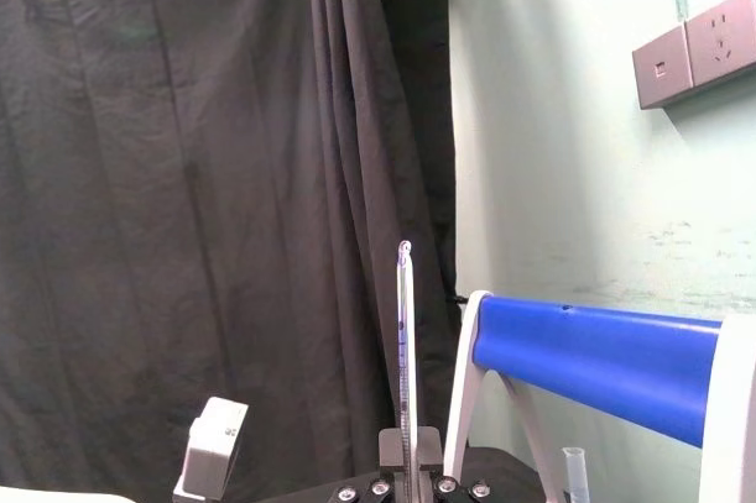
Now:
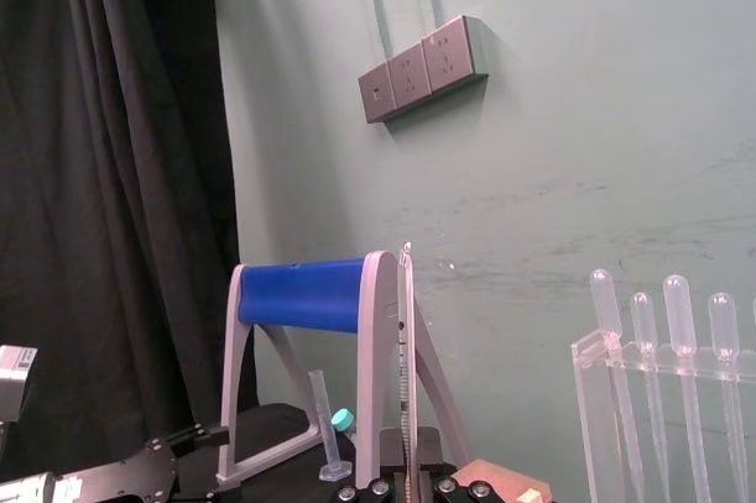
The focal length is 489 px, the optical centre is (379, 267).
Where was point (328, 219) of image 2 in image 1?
[566, 229]
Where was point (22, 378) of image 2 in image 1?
[227, 453]
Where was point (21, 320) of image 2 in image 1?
[251, 313]
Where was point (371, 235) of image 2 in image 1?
[631, 253]
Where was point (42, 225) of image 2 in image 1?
[274, 224]
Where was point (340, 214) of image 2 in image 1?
[585, 224]
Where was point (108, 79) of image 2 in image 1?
[340, 77]
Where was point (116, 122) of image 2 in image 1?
[345, 121]
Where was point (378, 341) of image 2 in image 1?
[749, 478]
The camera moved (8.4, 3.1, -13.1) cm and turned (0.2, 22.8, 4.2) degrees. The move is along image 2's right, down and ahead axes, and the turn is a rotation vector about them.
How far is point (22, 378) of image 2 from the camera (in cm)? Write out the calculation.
Match in image 1: (227, 453)
Lens distortion: small
Corrected for the turn = (227, 453) rotated by (-0.2, -22.8, -4.2) degrees = (-13, 521)
Disparity in y = 521 - 378 = 143 px
Pixels from centre = 521 - 267 = 254 px
Depth = (focal length · move down - pixels from centre · move ahead) / disparity = (489 · 3.1 - 254 · (-13.1)) / 143 = (1515.9 - (-3327.4)) / 143 = 4843.3 / 143 = 33.9 cm
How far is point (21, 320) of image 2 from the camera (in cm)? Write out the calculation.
Match in image 1: (251, 313)
Lens distortion: small
Corrected for the turn = (251, 313) rotated by (-0.2, -22.8, -4.2) degrees = (9, 344)
Disparity in y = 344 - 320 = 24 px
Pixels from centre = 344 - 267 = 77 px
Depth = (focal length · move down - pixels from centre · move ahead) / disparity = (489 · 3.1 - 77 · (-13.1)) / 24 = (1515.9 - (-1008.7)) / 24 = 2524.6 / 24 = 105.2 cm
